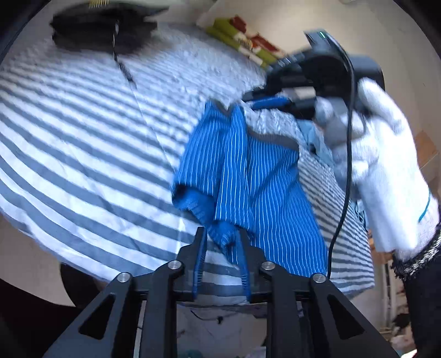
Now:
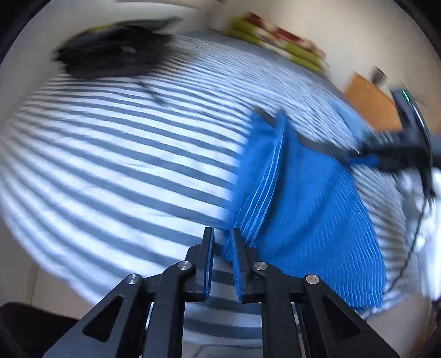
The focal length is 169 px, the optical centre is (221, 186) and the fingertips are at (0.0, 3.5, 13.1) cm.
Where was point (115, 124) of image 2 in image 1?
[89, 91]
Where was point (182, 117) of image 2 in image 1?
[146, 95]
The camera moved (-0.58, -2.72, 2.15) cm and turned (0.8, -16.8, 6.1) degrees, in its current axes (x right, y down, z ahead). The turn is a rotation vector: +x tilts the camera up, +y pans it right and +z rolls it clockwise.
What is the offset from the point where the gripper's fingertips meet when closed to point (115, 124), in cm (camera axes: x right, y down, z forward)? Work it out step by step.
Match in image 1: (89, 91)
Lens distortion: too large to triangulate
Estimated depth ≈ 15.3 cm
Right of the camera ≈ -11.9 cm
Down from the camera ≈ -6.9 cm
Offset = (right, down, depth) - fingertips = (-11.9, -6.9, 15.3) - (0.0, 3.5, 13.1) = (-11.9, -10.4, 2.2) cm
Between the fingers? no
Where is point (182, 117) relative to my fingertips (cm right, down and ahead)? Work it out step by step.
Match in image 1: (146, 95)
Lens distortion: too large to triangulate
Estimated depth ≈ 18.7 cm
Right of the camera ≈ -4.7 cm
Down from the camera ≈ -8.3 cm
Offset = (right, down, depth) - fingertips = (-4.7, -8.3, 18.7) - (0.0, 3.5, 13.1) = (-4.7, -11.8, 5.6) cm
Between the fingers? no
